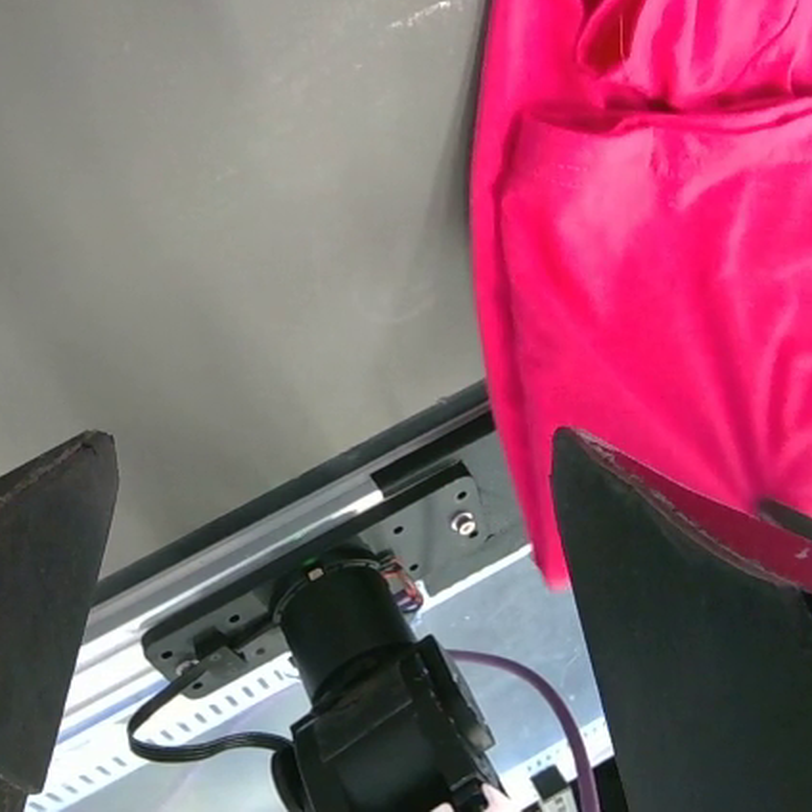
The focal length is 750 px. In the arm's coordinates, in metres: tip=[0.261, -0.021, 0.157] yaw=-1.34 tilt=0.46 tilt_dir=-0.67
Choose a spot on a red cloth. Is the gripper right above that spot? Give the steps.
Red cloth: at (680, 213)
Where the gripper would land: (183, 191)
Error right in the picture ≈ 0.202 m
Error up in the picture ≈ -0.028 m
Picture right, in the arm's axes = (cos(yaw), sin(yaw)) = (cos(-1.34), sin(-1.34)) = (0.229, -0.973)
Picture up, in the arm's axes = (-sin(yaw), cos(yaw)) = (0.973, 0.229)
Move = error right × picture right + error up × picture up = 0.202 × (0.229, -0.973) + (-0.028) × (0.973, 0.229) = (0.019, -0.203) m
New position = tip + move = (0.261, -0.021) + (0.019, -0.203) = (0.280, -0.224) m
Distance to move = √(0.019² + (-0.203)²) = 0.204 m
Lined up (within 0.02 m)? 0.204 ≥ 0.02, so no
